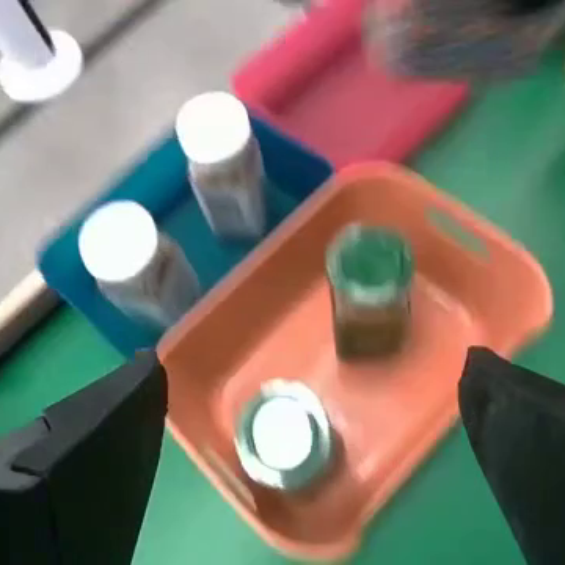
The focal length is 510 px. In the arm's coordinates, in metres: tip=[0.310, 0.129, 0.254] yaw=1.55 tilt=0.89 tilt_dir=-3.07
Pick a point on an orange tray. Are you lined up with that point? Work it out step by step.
Orange tray: at (496, 298)
Spot straight below the gripper: (325, 513)
Gap right in the image ≈ 0.116 m
Gap up in the image ≈ 0.118 m
Image right, in the arm's axes = (cos(yaw), sin(yaw)) = (cos(1.55), sin(1.55)) = (0.021, 1.000)
Image up, in the arm's axes = (-sin(yaw), cos(yaw)) = (-1.000, 0.021)
Move = gap right × image right + gap up × image up = 0.116 × (0.021, 1.000) + 0.118 × (-1.000, 0.021) = (-0.116, 0.118) m
New position = tip + move = (0.310, 0.129) + (-0.116, 0.118) = (0.194, 0.247) m
Length of the move = √((-0.116)² + 0.118²) = 0.165 m
Lined up (within 0.02 m)? 0.165 ≥ 0.02, so no
